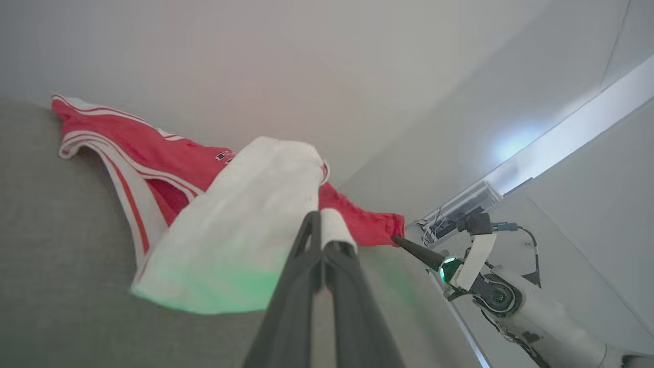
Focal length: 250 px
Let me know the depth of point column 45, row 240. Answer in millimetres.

Approximately 146 millimetres.

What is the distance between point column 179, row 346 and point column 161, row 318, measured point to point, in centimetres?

I get 2.1 centimetres.

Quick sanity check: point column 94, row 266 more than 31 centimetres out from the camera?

no

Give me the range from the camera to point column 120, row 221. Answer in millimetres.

Maybe 188 millimetres.

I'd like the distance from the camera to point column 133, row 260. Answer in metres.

Point column 133, row 260 sits about 0.174 metres away.

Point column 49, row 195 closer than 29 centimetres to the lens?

yes

